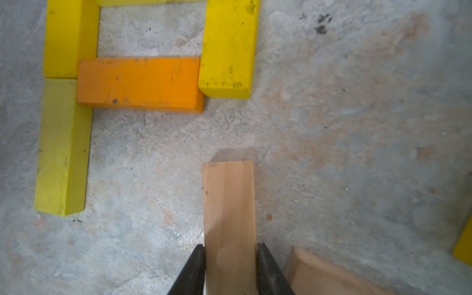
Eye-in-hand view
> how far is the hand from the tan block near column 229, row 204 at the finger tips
2.6cm
